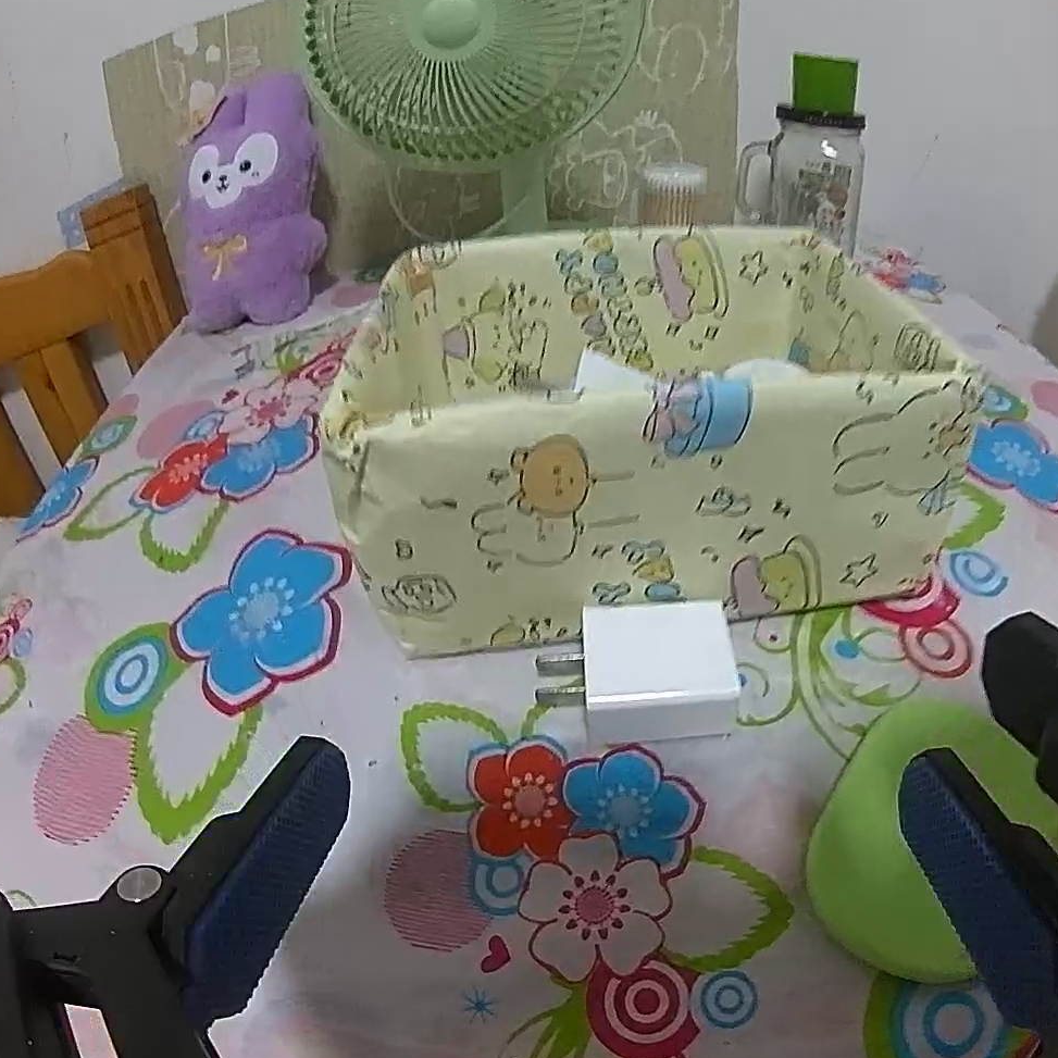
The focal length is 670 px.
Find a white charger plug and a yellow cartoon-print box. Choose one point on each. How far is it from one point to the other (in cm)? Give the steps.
White charger plug: at (651, 674), depth ≈ 19.4 cm
Yellow cartoon-print box: at (500, 497), depth ≈ 17.4 cm
Difference across the image ≈ 6.5 cm
Depth difference = 19.4 − 17.4 = 2.0 cm
Distance = √(difference across the image² + depth difference²) = √(6.5² + 2.0²) = 6.8 cm
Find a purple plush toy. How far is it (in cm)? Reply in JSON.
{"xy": [252, 252], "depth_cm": 43.5}
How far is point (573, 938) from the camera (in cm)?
15.8
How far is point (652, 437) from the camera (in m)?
0.169
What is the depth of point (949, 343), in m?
0.194
